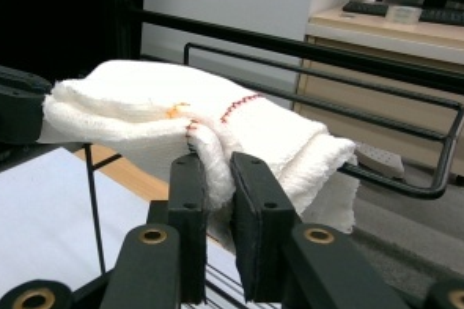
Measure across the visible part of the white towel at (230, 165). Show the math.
Real size: about 13.8 cm
Edge pixels: (57, 82), (352, 223)
Apparent size = sqrt((352 - 57)^2 + (223 - 82)^2) = 327 px
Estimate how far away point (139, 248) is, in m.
0.064
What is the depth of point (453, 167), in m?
1.149
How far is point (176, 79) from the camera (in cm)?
13.9
